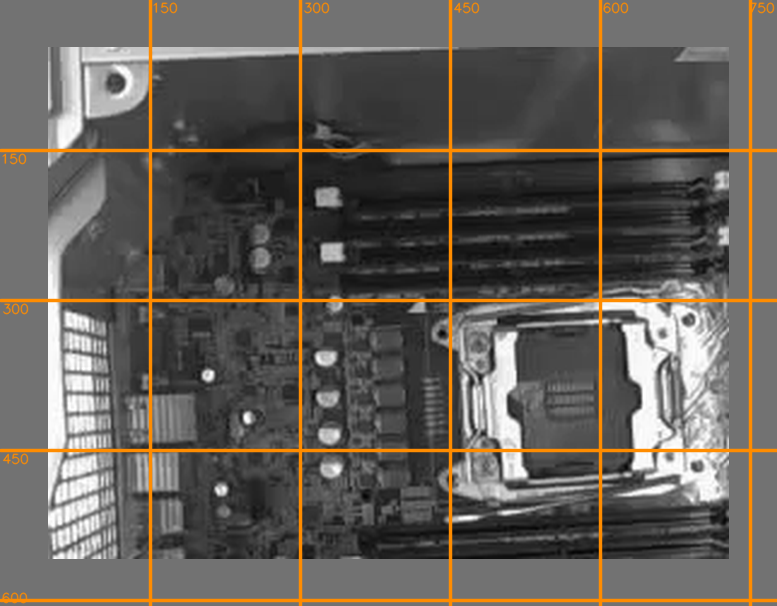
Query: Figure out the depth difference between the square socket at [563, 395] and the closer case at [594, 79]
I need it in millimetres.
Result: 86 millimetres.
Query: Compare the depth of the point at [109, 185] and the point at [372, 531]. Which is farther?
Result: The point at [372, 531].
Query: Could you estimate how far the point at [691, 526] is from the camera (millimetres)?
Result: 352 millimetres.
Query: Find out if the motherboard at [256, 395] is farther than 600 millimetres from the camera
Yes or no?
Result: No.
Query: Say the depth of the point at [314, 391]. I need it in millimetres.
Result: 357 millimetres.
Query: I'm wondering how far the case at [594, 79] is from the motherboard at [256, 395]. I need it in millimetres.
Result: 169 millimetres.
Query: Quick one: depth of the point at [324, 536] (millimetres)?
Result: 352 millimetres.
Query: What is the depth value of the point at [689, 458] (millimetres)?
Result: 356 millimetres.
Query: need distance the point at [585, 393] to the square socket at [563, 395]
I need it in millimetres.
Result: 8 millimetres.
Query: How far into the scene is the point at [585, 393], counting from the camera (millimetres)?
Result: 356 millimetres.
